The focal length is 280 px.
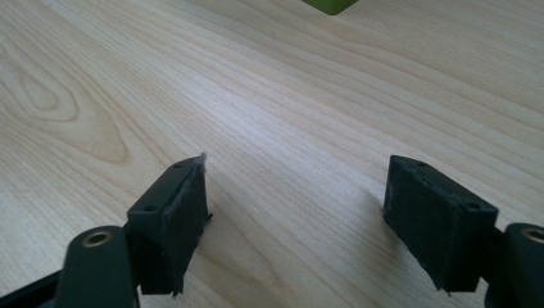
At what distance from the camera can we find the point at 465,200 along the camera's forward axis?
6.3 cm

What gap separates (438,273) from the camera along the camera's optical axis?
0.068 meters

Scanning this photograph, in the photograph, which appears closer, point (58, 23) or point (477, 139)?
point (477, 139)

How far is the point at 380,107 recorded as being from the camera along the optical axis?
0.444 feet

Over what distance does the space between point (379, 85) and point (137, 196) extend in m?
0.125

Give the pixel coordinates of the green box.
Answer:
(330, 7)

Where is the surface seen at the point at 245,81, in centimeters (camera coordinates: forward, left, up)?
(14.3, 1.3, 3.7)

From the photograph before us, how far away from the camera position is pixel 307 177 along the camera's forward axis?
0.382 feet

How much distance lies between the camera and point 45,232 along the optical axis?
0.342ft

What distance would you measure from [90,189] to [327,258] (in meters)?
0.098

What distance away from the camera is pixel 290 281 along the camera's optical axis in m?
0.096

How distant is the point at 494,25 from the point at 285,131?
150 millimetres

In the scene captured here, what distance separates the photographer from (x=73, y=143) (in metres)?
0.124

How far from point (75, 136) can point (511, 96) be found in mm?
211

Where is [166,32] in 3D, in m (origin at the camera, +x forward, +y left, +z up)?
(0.163, 0.062, 0.071)

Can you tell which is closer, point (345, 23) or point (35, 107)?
point (35, 107)

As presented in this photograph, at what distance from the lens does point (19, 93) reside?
13.9 cm

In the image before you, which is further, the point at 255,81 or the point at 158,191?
the point at 255,81
